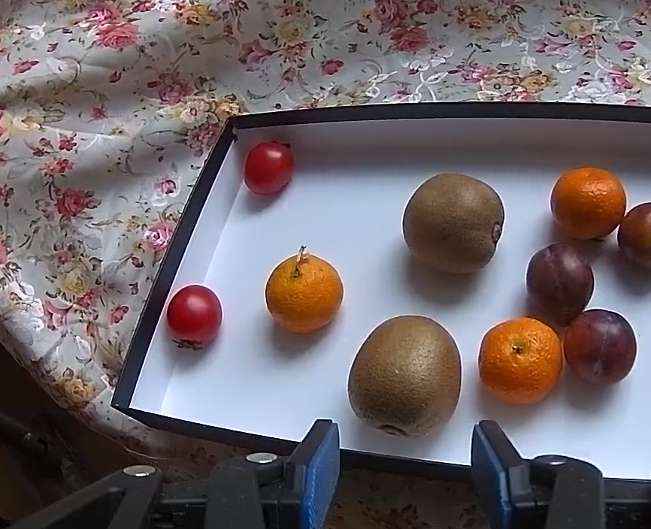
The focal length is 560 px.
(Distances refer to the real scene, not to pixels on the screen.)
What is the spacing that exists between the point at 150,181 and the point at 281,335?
0.17 m

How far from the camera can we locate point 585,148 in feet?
1.03

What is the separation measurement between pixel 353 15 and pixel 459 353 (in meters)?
0.30

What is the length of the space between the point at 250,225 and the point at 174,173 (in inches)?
3.51

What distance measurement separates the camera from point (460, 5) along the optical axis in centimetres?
42.0

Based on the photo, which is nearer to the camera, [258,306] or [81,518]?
[81,518]

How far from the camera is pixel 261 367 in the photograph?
0.31 m

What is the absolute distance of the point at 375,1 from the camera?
0.43m

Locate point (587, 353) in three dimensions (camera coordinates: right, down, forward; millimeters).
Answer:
(117, 39, 230)

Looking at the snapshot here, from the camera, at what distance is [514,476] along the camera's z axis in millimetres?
97

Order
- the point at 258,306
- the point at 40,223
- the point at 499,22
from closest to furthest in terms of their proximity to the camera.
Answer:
the point at 258,306
the point at 40,223
the point at 499,22

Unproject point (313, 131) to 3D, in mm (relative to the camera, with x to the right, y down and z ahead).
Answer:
(-10, -89, 371)

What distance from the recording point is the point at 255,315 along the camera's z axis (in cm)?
33.5

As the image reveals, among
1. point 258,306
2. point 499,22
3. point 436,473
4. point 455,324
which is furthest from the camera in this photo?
point 499,22

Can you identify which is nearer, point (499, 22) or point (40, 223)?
point (40, 223)

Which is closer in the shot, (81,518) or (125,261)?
(81,518)

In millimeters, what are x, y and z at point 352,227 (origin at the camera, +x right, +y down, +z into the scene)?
(16, -23, 345)

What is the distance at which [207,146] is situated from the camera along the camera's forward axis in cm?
42.5

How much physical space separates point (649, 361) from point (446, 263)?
0.12 metres

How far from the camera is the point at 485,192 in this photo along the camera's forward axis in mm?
279

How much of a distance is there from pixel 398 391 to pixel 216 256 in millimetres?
181

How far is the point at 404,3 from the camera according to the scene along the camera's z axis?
1.391ft

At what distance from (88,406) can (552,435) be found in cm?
31.4
